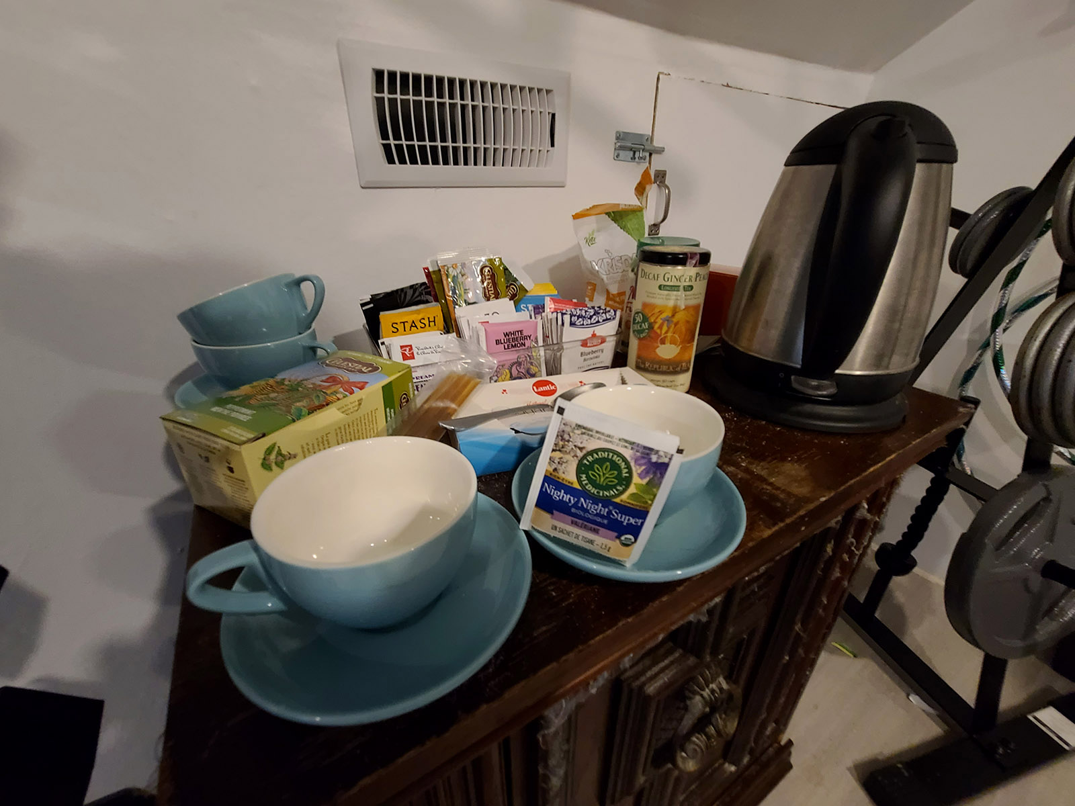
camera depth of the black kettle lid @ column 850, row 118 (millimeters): 390
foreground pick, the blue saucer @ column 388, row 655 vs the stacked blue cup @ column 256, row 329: blue saucer
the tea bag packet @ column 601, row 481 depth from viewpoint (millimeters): 303
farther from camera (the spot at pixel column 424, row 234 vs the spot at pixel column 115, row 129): spot at pixel column 424, row 234
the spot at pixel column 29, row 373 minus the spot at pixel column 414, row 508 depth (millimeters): 90
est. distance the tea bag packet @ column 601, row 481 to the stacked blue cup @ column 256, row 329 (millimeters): 280
